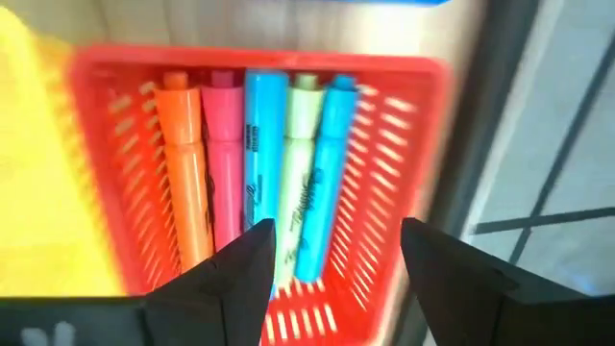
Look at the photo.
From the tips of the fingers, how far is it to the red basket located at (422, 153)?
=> My estimate: 43 millimetres.
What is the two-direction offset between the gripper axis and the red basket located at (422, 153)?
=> It's 33 millimetres to the right and 22 millimetres up in the gripper's frame.
